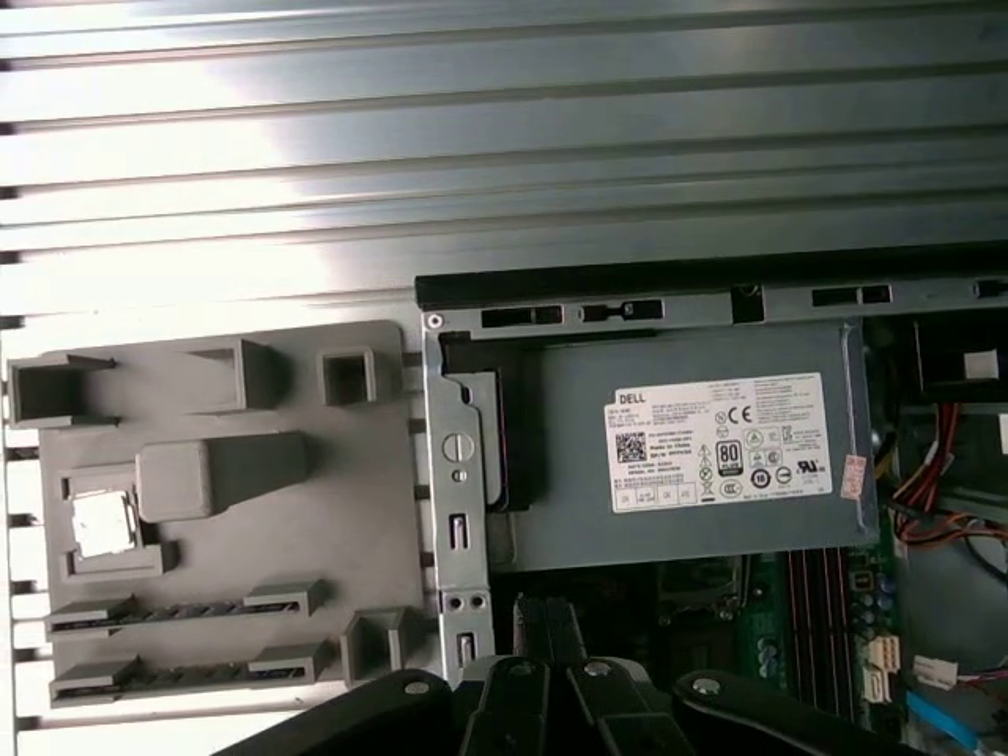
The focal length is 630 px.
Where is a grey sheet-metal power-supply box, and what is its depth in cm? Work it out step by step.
Location: (678, 457)
Opposite edges: (544, 455), (868, 430)
Apparent span = sqrt((868 - 544)**2 + (455 - 430)**2) = 325 px
Real span ~ 11.3 cm
Depth = focal length * real span / apparent span = 630 * 11.3 / 325 = 21.9 cm
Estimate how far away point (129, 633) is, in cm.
35.9
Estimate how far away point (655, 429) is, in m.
0.215
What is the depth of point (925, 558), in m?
0.369
